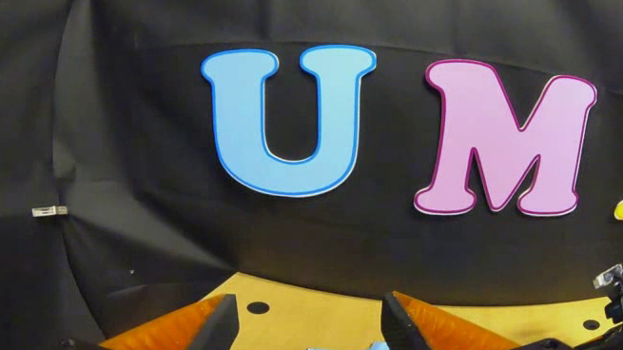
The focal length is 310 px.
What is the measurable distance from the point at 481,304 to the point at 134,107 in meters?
1.009

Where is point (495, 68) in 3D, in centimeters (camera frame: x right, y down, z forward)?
(30.4, -19.9, 41.5)

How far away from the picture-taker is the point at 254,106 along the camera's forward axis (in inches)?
21.52

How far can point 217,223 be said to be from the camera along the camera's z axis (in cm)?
69.9

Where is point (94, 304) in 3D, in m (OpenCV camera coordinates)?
(-0.606, 0.419, 0.620)

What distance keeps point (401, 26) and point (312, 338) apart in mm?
710

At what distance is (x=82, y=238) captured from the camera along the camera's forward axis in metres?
0.642

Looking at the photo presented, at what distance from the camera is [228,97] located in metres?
0.552

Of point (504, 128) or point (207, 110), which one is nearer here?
point (504, 128)

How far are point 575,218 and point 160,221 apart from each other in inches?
38.84

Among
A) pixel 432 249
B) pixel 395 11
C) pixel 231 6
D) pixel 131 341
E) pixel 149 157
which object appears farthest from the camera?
pixel 149 157

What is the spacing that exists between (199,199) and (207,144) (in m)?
0.160

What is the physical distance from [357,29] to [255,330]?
2.333 ft

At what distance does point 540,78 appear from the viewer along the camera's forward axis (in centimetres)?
39.2

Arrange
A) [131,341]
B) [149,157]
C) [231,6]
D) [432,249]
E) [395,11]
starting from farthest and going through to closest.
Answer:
[149,157], [432,249], [231,6], [395,11], [131,341]

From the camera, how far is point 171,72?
1.870ft

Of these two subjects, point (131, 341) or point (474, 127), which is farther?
point (474, 127)

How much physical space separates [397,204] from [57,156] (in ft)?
2.786

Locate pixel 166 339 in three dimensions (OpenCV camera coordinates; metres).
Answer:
(-0.058, 0.075, 0.096)

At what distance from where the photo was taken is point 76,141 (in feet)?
2.083

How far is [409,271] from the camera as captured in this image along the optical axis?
0.620 metres

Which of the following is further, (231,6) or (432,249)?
(432,249)

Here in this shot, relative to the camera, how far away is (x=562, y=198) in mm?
452
